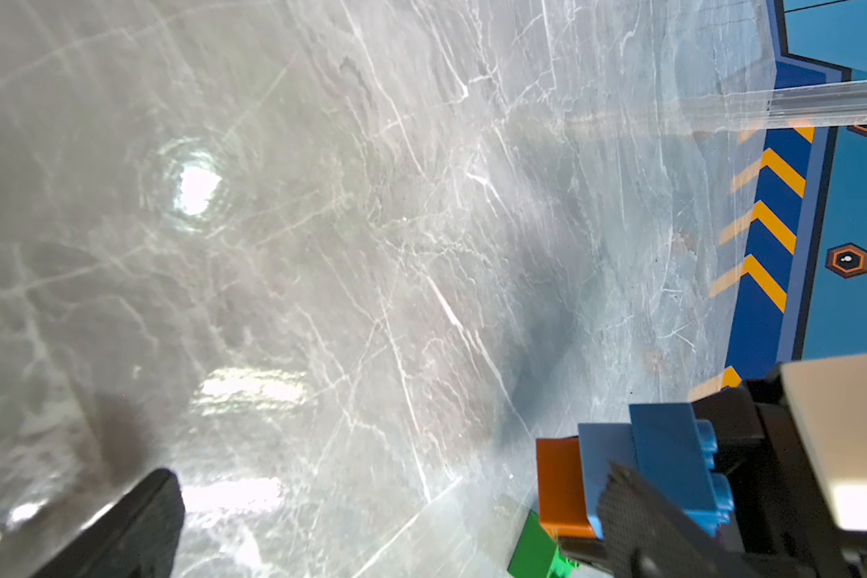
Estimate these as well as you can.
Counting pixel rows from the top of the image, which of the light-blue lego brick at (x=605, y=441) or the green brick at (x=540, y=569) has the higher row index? the green brick
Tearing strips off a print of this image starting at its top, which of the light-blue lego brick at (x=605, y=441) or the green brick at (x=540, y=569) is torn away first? the light-blue lego brick
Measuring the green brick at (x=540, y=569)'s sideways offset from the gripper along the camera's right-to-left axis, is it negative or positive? negative
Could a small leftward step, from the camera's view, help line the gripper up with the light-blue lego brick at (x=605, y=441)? no
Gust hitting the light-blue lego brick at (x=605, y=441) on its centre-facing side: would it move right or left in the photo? right
